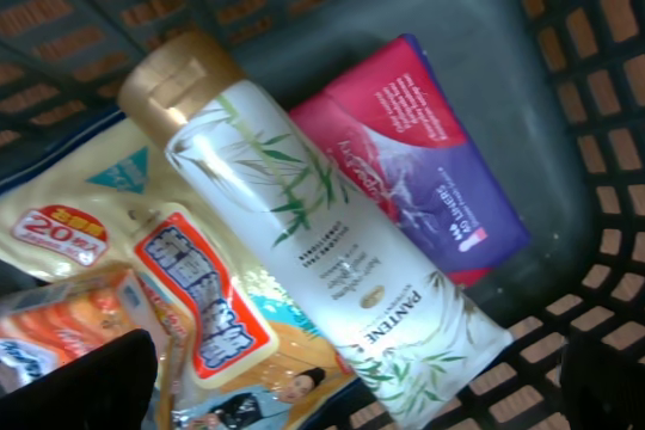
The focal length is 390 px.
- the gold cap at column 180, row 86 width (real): 1.0 inches
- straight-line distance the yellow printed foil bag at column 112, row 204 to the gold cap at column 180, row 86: 3.4 inches
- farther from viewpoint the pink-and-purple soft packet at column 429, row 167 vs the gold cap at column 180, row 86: the pink-and-purple soft packet
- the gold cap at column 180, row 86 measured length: 1.7 inches
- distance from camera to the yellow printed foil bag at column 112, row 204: 7.6 inches
